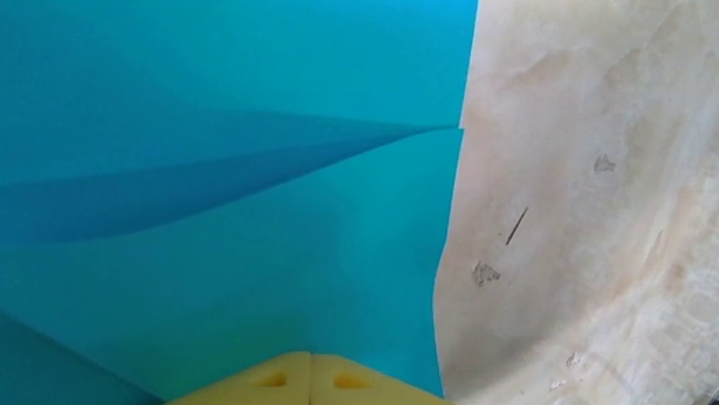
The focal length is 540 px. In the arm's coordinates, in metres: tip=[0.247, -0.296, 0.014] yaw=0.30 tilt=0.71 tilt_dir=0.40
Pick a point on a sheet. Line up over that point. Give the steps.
Sheet: at (179, 28)
Where the gripper would land: (303, 373)
Gap right in the image ≈ -0.017 m
Gap up in the image ≈ 0.060 m
Image right, in the arm's axes = (cos(yaw), sin(yaw)) = (cos(0.30), sin(0.30)) = (0.955, 0.296)
Image up, in the arm's axes = (-sin(yaw), cos(yaw)) = (-0.296, 0.955)
Move = gap right × image right + gap up × image up = -0.017 × (0.955, 0.296) + 0.060 × (-0.296, 0.955) = (-0.034, 0.052) m
New position = tip + move = (0.247, -0.296) + (-0.034, 0.052) = (0.213, -0.244) m
Distance to move = √((-0.034)² + 0.052²) = 0.062 m
Lined up before the move (within 0.02 m)? 0.062 ≥ 0.02, so no
